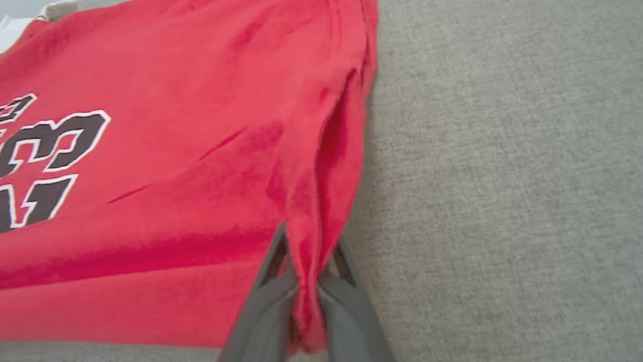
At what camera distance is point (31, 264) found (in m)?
0.151

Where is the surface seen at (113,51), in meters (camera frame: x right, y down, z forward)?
(-0.137, -0.085, 0.253)

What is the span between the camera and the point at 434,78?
174 millimetres

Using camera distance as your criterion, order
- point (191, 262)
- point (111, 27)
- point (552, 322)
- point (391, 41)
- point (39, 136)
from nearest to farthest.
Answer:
point (552, 322), point (191, 262), point (391, 41), point (39, 136), point (111, 27)

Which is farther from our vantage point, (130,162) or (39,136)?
(39,136)

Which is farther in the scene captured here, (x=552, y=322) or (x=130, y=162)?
(x=130, y=162)

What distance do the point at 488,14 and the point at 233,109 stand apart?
0.133 metres

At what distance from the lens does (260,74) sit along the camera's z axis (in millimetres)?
198

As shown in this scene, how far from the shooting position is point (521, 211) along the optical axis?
13.1 cm

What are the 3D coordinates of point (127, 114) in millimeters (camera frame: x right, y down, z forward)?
(-105, -36, 206)

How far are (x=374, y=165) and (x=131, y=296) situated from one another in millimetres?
108

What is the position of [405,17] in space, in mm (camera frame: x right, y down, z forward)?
(44, -85, 203)

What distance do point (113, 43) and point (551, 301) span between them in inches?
11.34

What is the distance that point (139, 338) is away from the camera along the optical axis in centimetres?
13.8

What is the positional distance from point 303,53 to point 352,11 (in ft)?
0.106

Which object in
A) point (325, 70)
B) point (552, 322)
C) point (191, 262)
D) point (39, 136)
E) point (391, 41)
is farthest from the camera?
point (39, 136)

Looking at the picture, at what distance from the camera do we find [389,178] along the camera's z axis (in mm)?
150

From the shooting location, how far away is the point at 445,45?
0.602 feet

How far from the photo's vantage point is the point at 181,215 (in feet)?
0.485

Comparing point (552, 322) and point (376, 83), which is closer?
point (552, 322)

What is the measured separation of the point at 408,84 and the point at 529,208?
7.7 centimetres

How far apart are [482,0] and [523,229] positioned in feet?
0.423

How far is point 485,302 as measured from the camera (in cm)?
11.8
